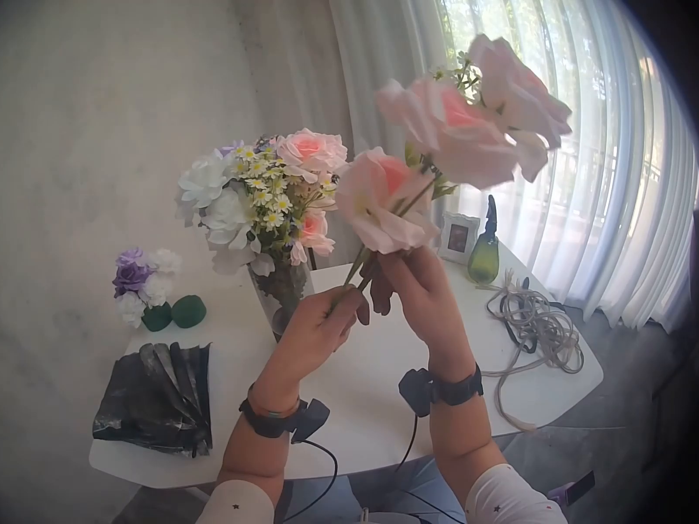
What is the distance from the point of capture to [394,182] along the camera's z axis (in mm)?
168

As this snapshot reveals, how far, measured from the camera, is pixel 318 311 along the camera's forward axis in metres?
0.256

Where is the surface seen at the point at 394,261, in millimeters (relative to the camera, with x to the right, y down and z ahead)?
(40, -1, 238)

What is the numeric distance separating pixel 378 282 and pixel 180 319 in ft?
1.931

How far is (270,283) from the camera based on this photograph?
39.4cm

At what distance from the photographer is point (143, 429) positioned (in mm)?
297

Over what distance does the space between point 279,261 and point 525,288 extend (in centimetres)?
59.8

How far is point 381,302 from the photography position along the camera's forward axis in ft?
0.900

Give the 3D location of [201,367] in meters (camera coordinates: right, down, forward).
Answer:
(-0.304, 0.224, 0.470)

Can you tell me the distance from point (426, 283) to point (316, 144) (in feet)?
0.670

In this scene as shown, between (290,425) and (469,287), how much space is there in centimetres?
52.0

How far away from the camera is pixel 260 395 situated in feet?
0.818

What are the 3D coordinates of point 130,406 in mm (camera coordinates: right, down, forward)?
(-407, 283, 329)

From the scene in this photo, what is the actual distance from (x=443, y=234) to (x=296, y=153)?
54.8cm

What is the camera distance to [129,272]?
18.00 inches

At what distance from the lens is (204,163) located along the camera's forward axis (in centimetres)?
25.3

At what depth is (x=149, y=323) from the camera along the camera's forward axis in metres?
0.565
